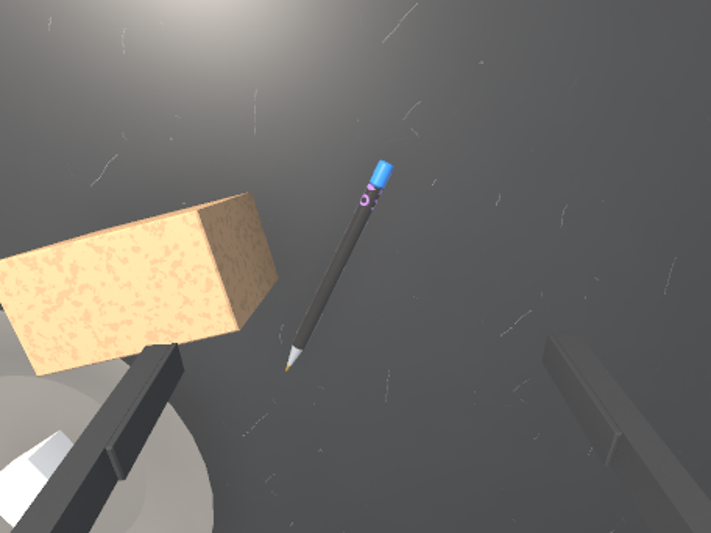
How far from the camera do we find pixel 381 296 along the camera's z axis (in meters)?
0.249

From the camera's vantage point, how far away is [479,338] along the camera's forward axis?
254 millimetres

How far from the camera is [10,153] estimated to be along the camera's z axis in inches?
9.31

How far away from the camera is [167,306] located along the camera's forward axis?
174mm

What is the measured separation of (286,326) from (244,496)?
0.423ft

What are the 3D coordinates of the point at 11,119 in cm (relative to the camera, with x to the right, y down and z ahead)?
(-18.3, -7.8, 23.2)

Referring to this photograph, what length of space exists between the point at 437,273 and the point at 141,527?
264mm

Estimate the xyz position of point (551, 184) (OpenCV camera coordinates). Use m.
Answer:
(0.106, -0.044, 0.228)

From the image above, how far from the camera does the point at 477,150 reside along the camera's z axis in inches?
8.87

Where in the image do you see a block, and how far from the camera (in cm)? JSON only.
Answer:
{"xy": [25, 477], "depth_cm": 25.5}

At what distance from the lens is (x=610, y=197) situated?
22.9 cm

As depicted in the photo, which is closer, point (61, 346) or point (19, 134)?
point (61, 346)

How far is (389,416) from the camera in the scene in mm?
270

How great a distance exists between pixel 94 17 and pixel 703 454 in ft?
1.424

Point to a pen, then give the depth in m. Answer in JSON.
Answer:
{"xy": [340, 259], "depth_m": 0.235}

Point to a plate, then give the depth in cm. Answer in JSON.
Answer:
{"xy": [66, 402], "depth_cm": 27.2}

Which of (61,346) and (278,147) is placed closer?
(61,346)

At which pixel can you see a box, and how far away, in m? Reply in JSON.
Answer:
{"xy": [137, 285], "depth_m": 0.172}

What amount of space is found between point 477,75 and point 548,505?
0.902ft

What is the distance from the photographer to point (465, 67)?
215mm
